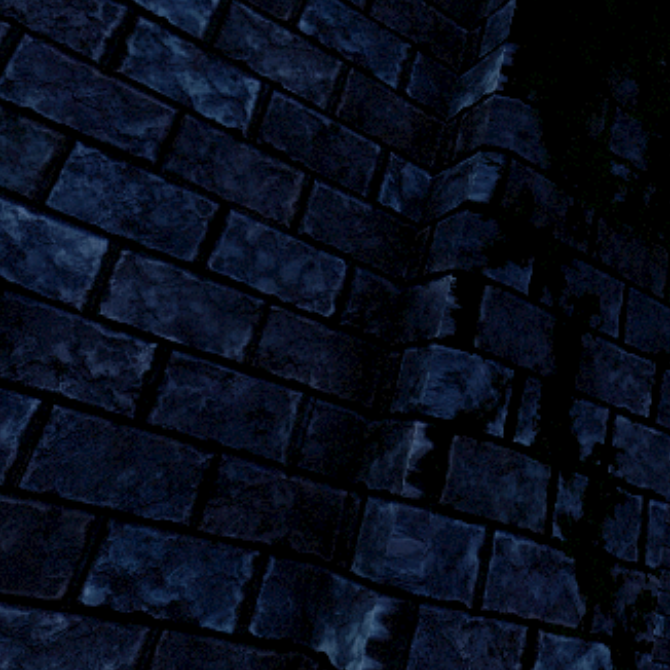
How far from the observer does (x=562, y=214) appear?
5.78 feet

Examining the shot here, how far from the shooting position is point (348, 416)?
5.72 ft

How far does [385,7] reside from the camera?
1.93 metres

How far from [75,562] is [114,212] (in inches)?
29.4

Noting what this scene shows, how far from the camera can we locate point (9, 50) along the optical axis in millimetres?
1477

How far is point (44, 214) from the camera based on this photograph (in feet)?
4.85

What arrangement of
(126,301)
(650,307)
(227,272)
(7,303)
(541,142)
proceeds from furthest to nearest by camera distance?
(650,307), (541,142), (227,272), (126,301), (7,303)

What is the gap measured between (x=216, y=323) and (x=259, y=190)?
37 cm

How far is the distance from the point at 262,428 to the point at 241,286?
1.14 feet

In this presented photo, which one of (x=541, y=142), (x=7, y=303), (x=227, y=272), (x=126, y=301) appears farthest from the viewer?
(x=541, y=142)

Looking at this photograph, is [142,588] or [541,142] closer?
[142,588]

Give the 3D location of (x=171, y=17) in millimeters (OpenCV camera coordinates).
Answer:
(-417, -817, 1642)

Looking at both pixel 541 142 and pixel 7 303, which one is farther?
pixel 541 142

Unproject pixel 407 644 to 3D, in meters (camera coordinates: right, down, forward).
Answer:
(0.16, 0.63, 1.43)

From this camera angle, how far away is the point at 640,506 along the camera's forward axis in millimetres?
1762

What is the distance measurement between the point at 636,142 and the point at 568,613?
1.36 metres

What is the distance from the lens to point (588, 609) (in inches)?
64.8

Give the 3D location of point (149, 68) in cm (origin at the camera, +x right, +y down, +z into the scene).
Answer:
(-46, -66, 161)

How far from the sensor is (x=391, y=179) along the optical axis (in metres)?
1.88

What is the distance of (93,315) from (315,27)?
1013 millimetres

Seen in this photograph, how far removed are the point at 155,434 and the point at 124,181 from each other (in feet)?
1.92

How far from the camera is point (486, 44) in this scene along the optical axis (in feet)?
6.30

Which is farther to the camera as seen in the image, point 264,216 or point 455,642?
point 264,216
